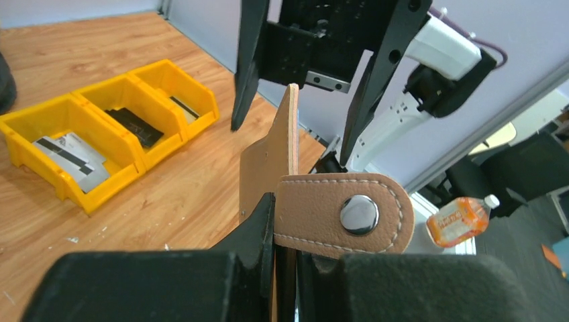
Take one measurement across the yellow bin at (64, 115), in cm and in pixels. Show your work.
Actual span ≈ 12.9 cm
Opposite edges: (46, 180), (95, 113)
Apparent span = √((95 - 46)² + (180 - 113)²) = 83 px
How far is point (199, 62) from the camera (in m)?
0.867
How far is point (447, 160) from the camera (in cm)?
83.7
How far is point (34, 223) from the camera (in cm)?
42.3
